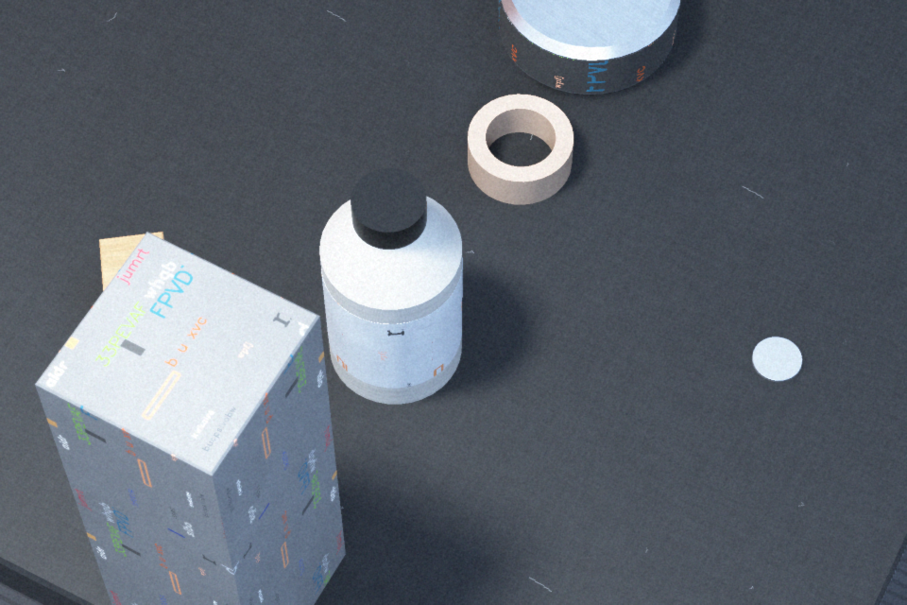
1. How far away from the viewer does pixel [786, 353] sit? Round it. Reply in plain English.
Close to 97 cm.
2. nearer the camera? the box at [198, 437] or the coin at [777, 359]
Reply in plain English.
The box is closest.
3. From where this photo was taken, how far away is the bottle at [392, 289]? Round it. Reply in plain English.
88 cm or so.
4. How far is pixel [385, 328] from me, looking through this camera? Round it. Reply in plain English.
It's roughly 90 cm from the lens.
5. Determine the distance from the bottle at [392, 289] to the box at [198, 437]. Round it. Reply in plain English.
They're about 18 cm apart.
6. Depth of pixel [502, 8] from the viewer? Round it. Reply in plain English.
The camera is 103 cm from pixel [502, 8].
7. how far away is pixel [569, 153] from the camera in this shot
Round it. Reply in plain English.
I'd estimate 100 cm.
8. In three-dimensional space, how far apart are pixel [569, 153] and the coin at [777, 359]? Round it. Reply in plain English.
My estimate is 13 cm.
